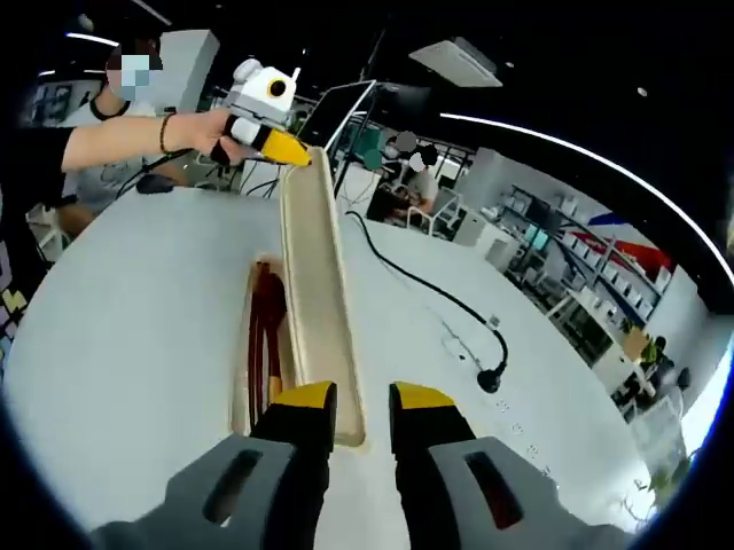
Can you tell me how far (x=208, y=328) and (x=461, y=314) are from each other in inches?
15.82

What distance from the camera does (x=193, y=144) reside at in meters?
0.223

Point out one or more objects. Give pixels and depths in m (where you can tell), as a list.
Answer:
- white worktop [127, 321]
- black cable [440, 291]
- cutlery case [243, 372]: 0.176 m

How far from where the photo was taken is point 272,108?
0.222m

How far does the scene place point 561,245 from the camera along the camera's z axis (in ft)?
11.561

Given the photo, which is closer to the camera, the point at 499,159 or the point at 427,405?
the point at 427,405

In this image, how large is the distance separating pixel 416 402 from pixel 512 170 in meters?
5.961

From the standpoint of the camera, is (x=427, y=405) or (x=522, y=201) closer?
(x=427, y=405)

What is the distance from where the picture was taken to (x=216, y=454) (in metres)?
0.046

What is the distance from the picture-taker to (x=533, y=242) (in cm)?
296.5

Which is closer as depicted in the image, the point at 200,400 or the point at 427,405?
the point at 427,405

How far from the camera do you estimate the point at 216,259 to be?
282mm

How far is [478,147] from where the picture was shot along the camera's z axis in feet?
16.268

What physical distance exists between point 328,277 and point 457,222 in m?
3.568

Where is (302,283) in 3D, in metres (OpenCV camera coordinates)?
(-0.047, 0.007, 0.182)

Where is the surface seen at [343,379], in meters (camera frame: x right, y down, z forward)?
(-0.014, 0.075, 0.161)

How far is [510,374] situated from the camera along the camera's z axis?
1.036ft

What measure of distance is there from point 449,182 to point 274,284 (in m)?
6.071
